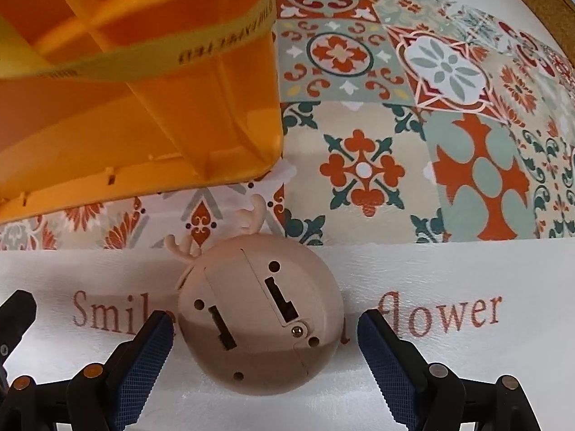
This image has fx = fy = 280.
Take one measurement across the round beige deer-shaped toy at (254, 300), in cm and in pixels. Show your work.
True size ≈ 6.6 cm
Edges: (182, 335), (327, 266)
Size in the image = √((327 - 182)² + (335 - 266)²) = 161 px
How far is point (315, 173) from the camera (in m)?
0.151
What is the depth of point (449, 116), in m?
0.150
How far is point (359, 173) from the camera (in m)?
0.148
